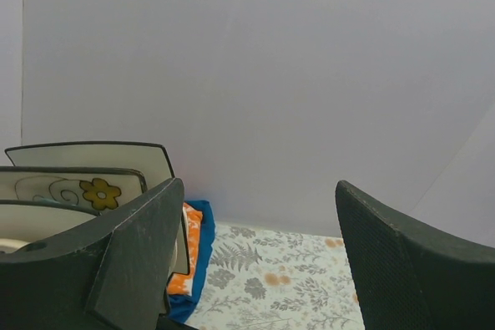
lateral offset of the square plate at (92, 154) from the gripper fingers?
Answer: Left: 20.5cm
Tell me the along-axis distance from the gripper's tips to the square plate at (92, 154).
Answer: 16.2cm
